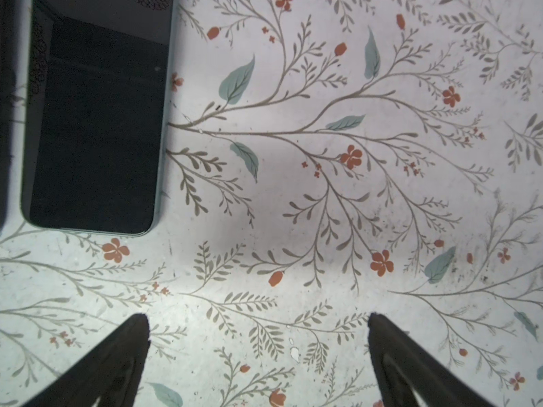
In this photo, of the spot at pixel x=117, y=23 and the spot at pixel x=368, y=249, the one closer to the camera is the spot at pixel x=117, y=23.
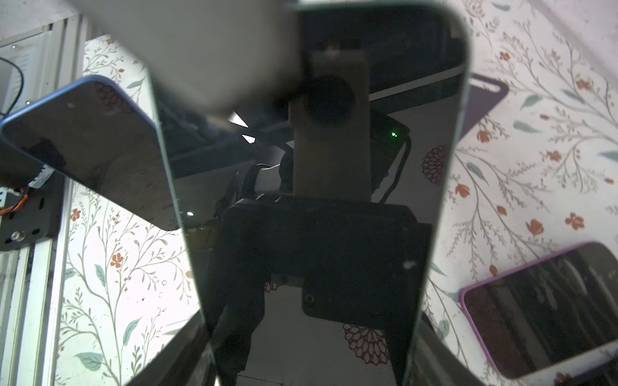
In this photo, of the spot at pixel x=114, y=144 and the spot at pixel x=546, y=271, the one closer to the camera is the spot at pixel x=114, y=144.
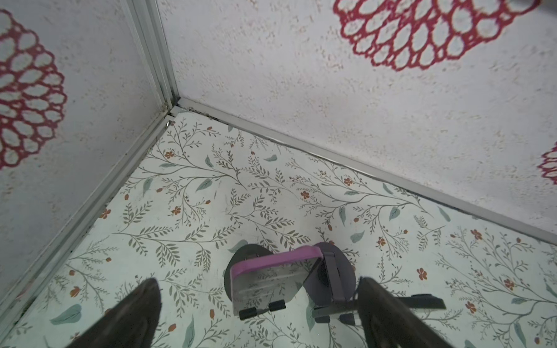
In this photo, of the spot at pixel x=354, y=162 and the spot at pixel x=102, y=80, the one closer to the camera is the spot at pixel x=102, y=80.
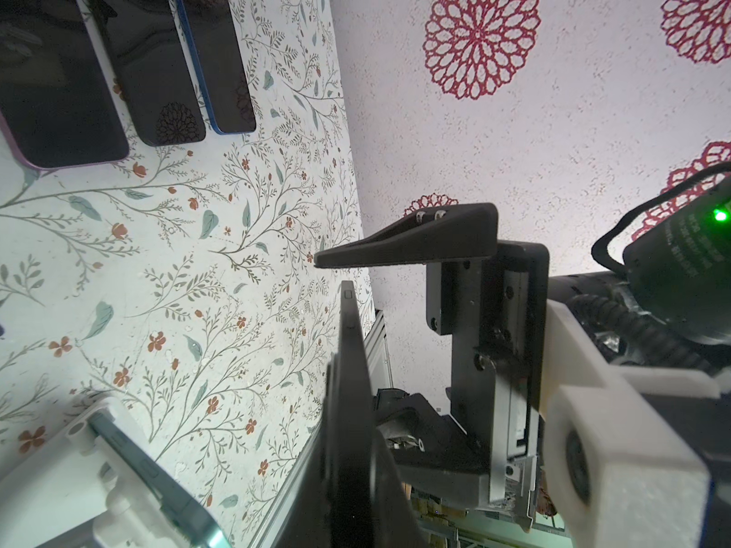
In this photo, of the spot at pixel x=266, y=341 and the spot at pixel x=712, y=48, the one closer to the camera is the spot at pixel x=266, y=341.
